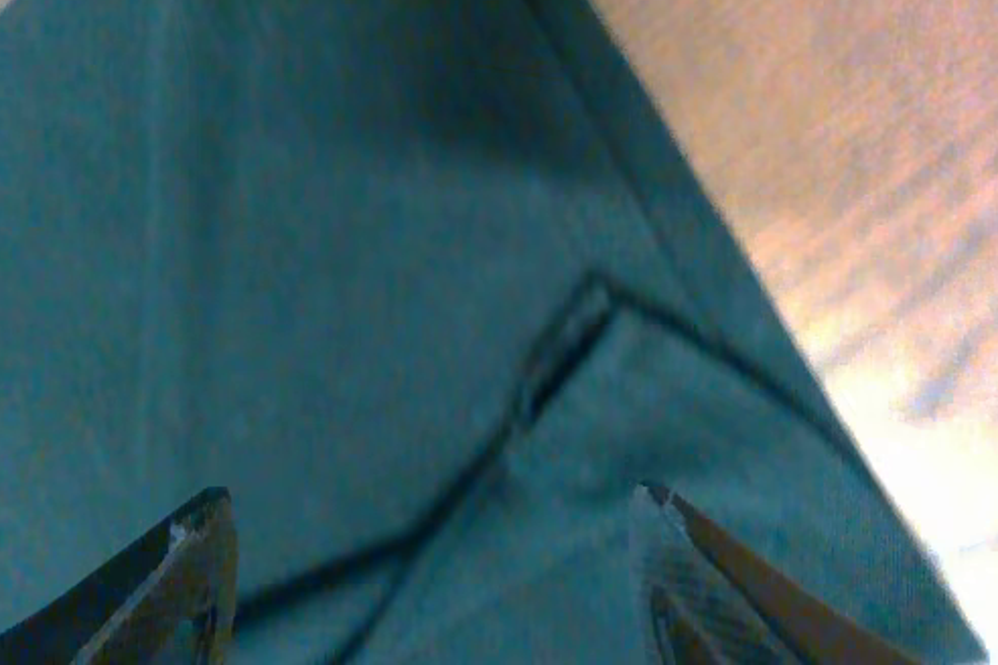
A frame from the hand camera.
Prompt: Looking at this frame, how far are the fingertips from the dark fabric at pixel (193, 252) (cm)? Format: JSON
Response: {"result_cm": 14.1}

